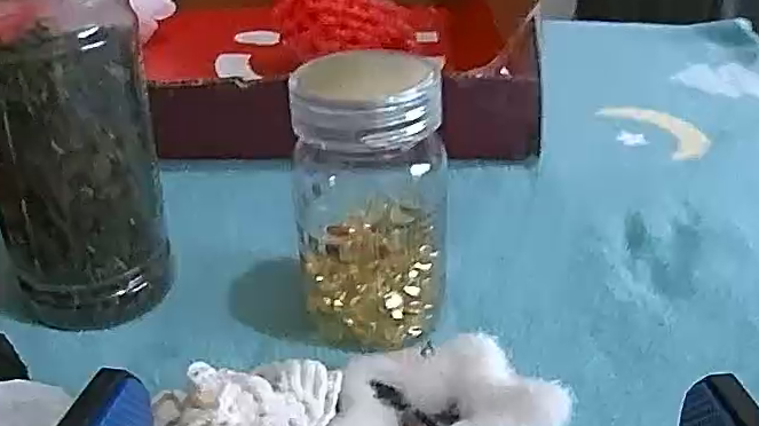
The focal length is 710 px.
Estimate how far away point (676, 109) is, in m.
0.37
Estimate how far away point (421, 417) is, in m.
0.17
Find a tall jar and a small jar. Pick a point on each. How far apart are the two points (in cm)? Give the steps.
Tall jar: pixel (64, 120), depth ≈ 17.9 cm
Small jar: pixel (373, 200), depth ≈ 18.5 cm
Offset across the image ≈ 8.9 cm
Depth offset = 18.5 − 17.9 = 0.6 cm
Straight-line distance = √(offset across the image² + depth offset²) = √(8.9² + 0.6²) = 8.9 cm
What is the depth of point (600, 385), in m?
0.19
